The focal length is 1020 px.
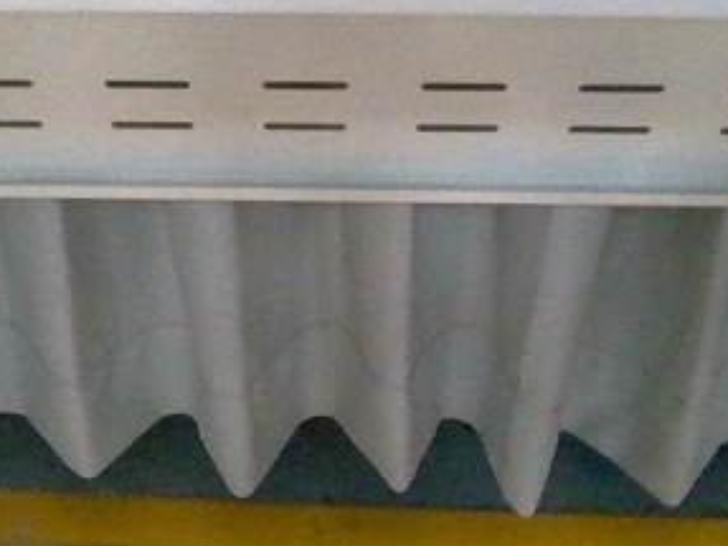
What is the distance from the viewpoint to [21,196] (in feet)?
2.138

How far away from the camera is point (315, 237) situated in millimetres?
726

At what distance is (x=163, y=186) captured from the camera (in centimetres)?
61.7

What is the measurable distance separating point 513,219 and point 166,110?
0.251 metres

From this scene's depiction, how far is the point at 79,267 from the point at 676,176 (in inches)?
16.28

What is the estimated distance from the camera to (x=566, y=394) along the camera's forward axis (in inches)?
32.21

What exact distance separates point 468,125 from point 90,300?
31.3cm

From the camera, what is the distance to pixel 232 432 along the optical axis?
30.42 inches

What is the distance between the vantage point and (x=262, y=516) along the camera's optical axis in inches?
33.75

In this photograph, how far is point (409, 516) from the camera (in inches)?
33.86

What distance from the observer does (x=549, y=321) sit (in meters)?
0.707

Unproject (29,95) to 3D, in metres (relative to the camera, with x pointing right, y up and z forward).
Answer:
(-0.194, 0.103, 0.567)

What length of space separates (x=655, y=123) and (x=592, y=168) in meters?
0.047

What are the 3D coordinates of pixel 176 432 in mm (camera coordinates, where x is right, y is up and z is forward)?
(-161, -135, 862)

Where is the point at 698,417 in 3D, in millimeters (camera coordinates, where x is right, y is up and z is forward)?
(239, -103, 759)

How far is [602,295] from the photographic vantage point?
771 millimetres

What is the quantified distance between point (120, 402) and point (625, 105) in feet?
1.454
